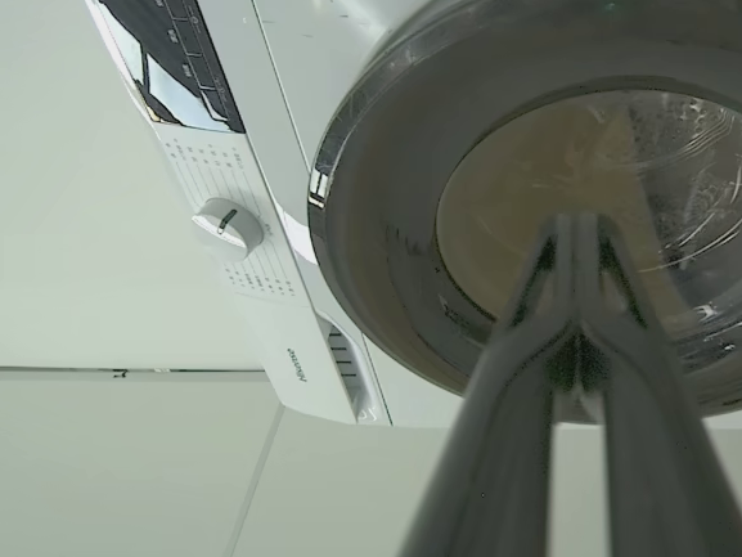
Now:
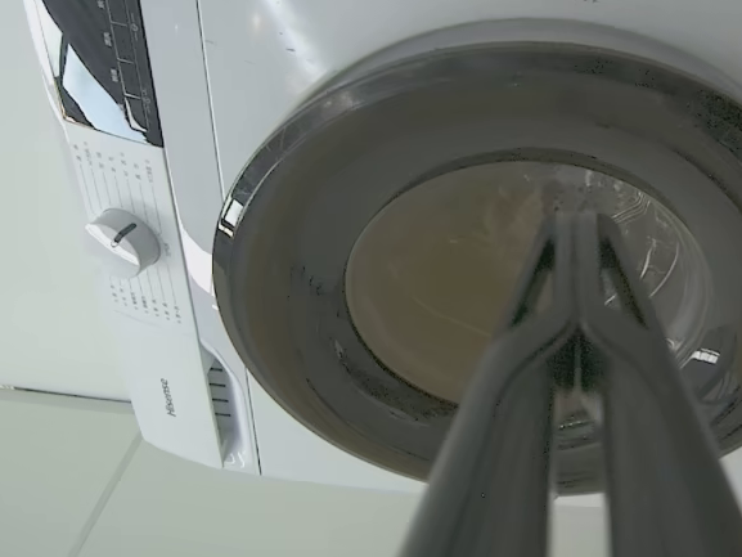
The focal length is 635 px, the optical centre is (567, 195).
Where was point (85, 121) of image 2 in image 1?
[171, 118]
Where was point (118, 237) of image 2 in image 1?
[223, 224]
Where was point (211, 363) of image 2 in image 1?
[329, 329]
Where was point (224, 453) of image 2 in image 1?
[356, 410]
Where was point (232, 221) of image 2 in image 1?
[321, 194]
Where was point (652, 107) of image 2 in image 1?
[724, 12]
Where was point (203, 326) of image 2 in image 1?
[315, 296]
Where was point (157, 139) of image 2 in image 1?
[238, 126]
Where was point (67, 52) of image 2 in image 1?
[143, 53]
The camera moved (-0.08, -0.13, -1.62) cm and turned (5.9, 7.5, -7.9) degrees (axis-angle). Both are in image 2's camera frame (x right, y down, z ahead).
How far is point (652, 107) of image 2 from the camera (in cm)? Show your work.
Same point in image 1: (724, 12)
Lens distortion: small
Without the rotation = (724, 12) rotated by (-5.9, -7.5, 7.9) degrees = (654, 101)
Parallax in y = 101 - 107 = -6 px, too small to triangulate
Estimated depth ≈ 38.4 cm
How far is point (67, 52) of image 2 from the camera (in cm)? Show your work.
Same point in image 1: (143, 53)
Lens distortion: too large to triangulate
Estimated depth ≈ 43.6 cm
